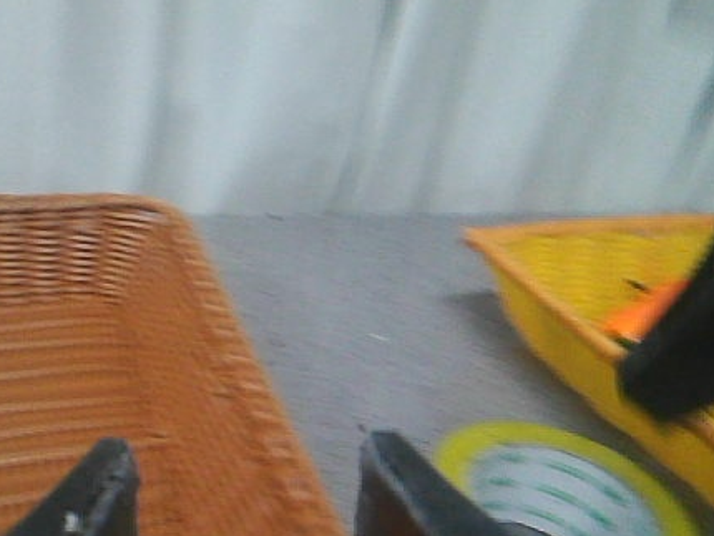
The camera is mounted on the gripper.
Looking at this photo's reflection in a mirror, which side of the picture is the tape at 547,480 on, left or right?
left

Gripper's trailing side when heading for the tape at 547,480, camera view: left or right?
left

